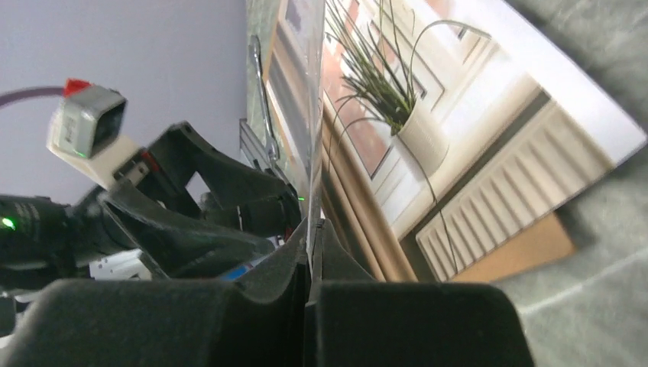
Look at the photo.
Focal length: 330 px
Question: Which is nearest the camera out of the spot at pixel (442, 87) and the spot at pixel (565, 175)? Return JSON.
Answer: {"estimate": "spot at pixel (565, 175)"}

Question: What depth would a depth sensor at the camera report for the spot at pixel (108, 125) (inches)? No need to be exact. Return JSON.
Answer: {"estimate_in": 10}

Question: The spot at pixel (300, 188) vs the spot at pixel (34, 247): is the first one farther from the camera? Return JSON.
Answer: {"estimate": true}

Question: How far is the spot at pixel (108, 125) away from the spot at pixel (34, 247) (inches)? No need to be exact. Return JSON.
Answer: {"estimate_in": 4}

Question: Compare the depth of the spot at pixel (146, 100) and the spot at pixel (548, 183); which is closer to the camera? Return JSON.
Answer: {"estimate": "spot at pixel (548, 183)"}

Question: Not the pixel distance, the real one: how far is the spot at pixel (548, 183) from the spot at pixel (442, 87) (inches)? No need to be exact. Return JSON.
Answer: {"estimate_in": 4}

